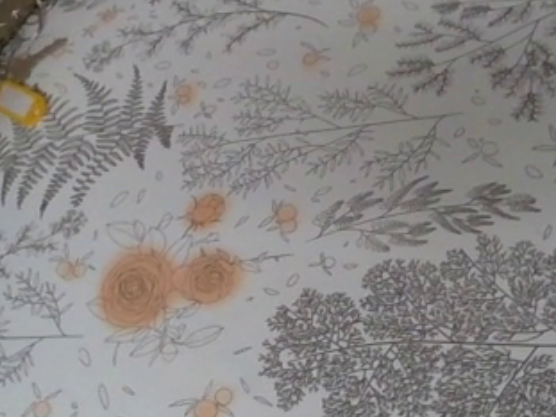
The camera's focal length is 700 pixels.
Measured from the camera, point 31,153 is 0.432 metres away.
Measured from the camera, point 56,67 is 0.458 metres away.
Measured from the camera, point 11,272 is 0.397 metres away.
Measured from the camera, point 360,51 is 0.400 metres away.
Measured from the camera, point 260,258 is 0.361 metres away.
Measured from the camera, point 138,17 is 0.458 metres away.
